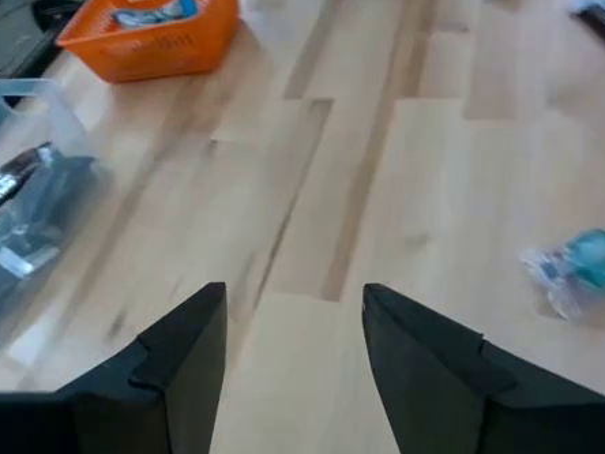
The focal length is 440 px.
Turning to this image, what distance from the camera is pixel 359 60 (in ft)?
1.118

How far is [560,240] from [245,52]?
28.8 centimetres

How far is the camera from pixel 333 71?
0.342 metres

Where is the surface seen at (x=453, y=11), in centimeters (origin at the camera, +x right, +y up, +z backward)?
(11.3, 16.4, -34.6)

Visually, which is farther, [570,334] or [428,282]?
[428,282]

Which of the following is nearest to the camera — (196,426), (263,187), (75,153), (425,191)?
(196,426)

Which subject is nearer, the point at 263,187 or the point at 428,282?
the point at 428,282

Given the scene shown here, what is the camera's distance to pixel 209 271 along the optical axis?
0.263 meters

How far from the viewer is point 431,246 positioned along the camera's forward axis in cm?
23.9

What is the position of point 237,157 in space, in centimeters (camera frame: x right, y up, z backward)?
(-4.7, 5.0, -31.4)

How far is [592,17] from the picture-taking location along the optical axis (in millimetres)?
299

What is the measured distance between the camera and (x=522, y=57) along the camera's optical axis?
0.301 metres

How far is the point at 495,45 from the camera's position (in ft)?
1.027

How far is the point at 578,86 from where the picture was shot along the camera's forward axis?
0.906ft

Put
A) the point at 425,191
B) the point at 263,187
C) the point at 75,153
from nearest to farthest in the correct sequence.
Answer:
the point at 425,191 < the point at 263,187 < the point at 75,153

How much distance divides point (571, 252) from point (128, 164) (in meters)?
0.297

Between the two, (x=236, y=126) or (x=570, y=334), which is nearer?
(x=570, y=334)

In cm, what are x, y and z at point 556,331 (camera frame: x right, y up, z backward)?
(10.8, -4.5, -20.1)

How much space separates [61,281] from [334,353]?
19.5 cm

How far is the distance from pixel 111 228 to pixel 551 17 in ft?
1.107

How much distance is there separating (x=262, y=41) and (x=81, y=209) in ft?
0.702

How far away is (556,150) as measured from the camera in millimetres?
254

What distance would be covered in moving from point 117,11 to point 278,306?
14.27 inches
